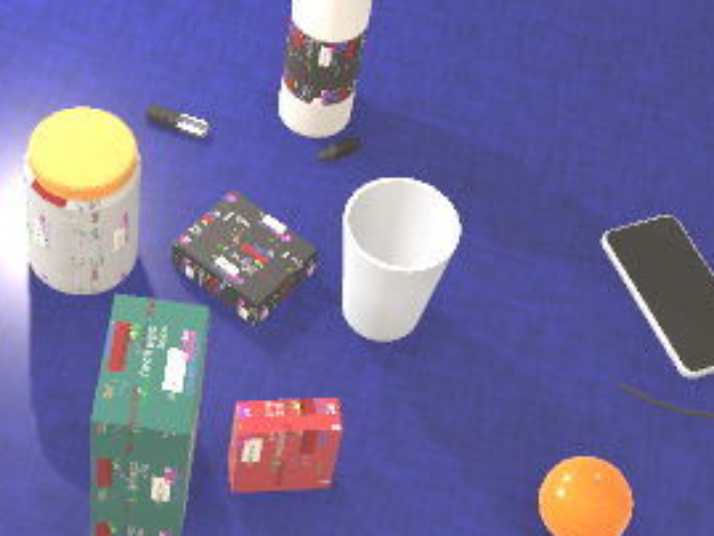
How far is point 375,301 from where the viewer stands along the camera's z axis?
1285 mm

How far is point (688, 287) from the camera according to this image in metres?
1.39

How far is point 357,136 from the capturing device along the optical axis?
56.65 inches

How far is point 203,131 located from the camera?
1418 mm

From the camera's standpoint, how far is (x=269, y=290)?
1.31 meters

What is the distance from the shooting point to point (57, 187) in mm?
1221

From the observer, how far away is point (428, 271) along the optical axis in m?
1.25

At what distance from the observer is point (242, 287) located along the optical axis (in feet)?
4.31
